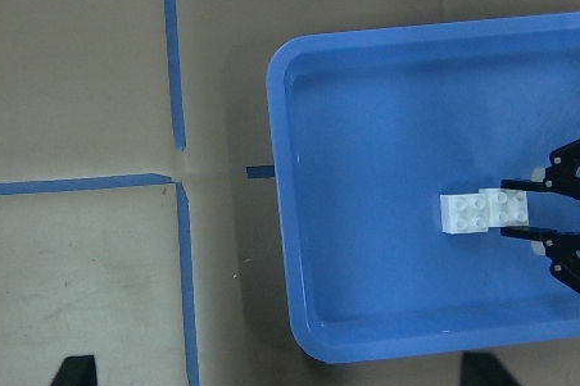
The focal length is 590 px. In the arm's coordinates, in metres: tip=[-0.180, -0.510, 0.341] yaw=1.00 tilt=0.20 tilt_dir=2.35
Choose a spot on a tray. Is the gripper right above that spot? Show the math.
Tray: at (393, 118)
Going straight down, the gripper lands at: (236, 246)
Offset right in the image ≈ 0.137 m
Offset up in the image ≈ 0.107 m
Image right, in the arm's axes = (cos(yaw), sin(yaw)) = (cos(1.00), sin(1.00)) = (0.540, 0.841)
Image up, in the arm's axes = (-sin(yaw), cos(yaw)) = (-0.841, 0.540)
Move = offset right × image right + offset up × image up = 0.137 × (0.540, 0.841) + 0.107 × (-0.841, 0.540) = (-0.016, 0.173) m
New position = tip + move = (-0.180, -0.510) + (-0.016, 0.173) = (-0.196, -0.337) m
Distance to move = √((-0.016)² + 0.173²) = 0.174 m
Lined up (within 0.02 m)? 0.174 ≥ 0.02, so no
